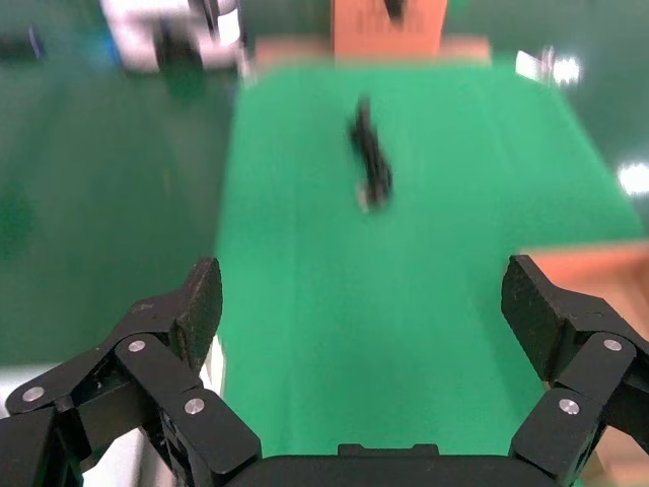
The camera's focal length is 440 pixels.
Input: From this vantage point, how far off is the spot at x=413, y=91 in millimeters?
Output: The estimated depth of the spot at x=413, y=91 from the camera is 807 mm.
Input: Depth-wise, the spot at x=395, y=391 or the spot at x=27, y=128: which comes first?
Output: Of the two, the spot at x=395, y=391 and the spot at x=27, y=128, the one nearest the camera is the spot at x=395, y=391.
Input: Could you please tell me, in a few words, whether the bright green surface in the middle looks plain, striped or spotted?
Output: Plain green
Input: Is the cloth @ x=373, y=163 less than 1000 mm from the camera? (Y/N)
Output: Y
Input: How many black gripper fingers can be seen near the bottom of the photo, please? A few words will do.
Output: Two gripper fingers
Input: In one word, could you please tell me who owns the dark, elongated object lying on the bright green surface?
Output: Unknown
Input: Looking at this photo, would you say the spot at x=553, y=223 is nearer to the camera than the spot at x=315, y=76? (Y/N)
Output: Y
